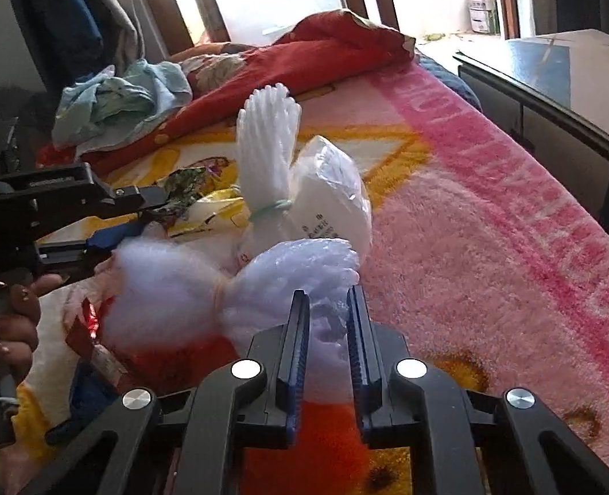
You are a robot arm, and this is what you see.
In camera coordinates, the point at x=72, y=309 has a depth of twenty-nine centimetres.
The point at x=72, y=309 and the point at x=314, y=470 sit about twenty-eight centimetres from each other.
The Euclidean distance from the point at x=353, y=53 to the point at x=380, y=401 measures fifty-one centimetres.
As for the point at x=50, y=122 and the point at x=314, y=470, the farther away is the point at x=50, y=122.
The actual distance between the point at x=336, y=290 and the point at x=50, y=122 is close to one hundred sixty-nine centimetres.
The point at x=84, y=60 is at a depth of ninety-six centimetres.
